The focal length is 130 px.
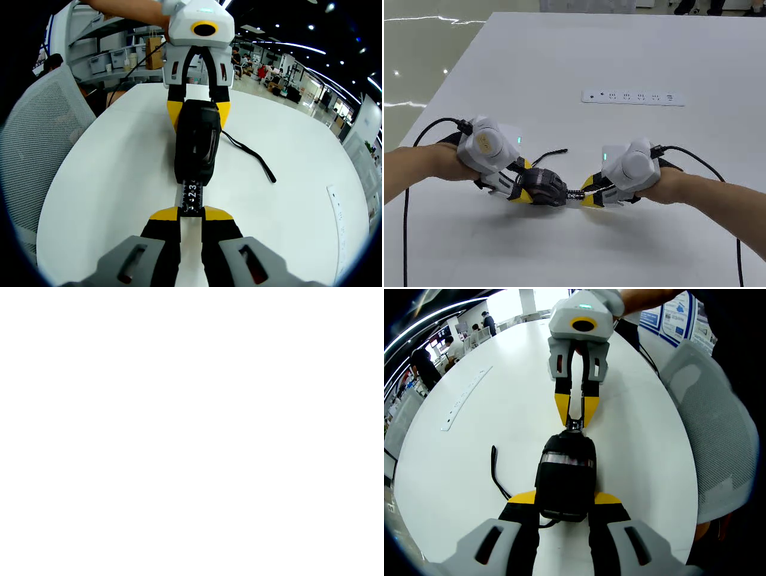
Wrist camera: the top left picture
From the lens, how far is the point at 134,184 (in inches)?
5.96

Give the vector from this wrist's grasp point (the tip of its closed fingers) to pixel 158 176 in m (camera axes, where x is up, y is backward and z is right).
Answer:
(0.023, -0.040, -0.053)

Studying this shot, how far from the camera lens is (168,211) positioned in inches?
3.55

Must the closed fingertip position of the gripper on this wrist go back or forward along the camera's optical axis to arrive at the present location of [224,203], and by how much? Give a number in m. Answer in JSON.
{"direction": "forward", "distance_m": 0.021}

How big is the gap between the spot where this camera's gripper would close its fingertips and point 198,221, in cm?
2.3

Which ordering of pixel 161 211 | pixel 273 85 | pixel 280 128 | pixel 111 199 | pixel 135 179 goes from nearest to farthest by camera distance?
pixel 161 211 → pixel 111 199 → pixel 135 179 → pixel 280 128 → pixel 273 85

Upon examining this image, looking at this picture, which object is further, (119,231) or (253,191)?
(253,191)

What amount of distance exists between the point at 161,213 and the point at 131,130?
19.2cm

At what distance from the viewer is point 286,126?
1.059 ft

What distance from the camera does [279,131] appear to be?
0.946 ft

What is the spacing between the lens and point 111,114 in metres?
0.27

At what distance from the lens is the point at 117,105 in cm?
30.1

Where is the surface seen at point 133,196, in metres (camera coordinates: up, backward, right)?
(-0.062, -0.139, -0.077)

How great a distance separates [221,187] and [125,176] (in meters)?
0.14

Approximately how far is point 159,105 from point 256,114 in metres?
0.28

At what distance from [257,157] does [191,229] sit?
6.41 inches

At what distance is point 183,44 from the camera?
4.66 inches

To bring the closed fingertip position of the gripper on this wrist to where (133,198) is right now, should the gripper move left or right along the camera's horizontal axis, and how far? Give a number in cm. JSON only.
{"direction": "left", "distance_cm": 8.0}

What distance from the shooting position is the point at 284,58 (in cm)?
348.5

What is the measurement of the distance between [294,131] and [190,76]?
861 mm

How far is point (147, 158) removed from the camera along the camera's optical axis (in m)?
0.18

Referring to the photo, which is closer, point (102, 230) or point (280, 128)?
point (102, 230)

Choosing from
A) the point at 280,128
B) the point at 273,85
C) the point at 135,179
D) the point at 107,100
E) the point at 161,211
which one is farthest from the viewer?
the point at 273,85

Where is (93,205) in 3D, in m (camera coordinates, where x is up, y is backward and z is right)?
(-0.078, -0.115, -0.134)

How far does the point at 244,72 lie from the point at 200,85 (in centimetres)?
540.0

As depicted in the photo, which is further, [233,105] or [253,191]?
[233,105]

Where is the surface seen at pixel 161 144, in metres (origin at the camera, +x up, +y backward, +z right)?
(0.005, -0.208, -0.053)
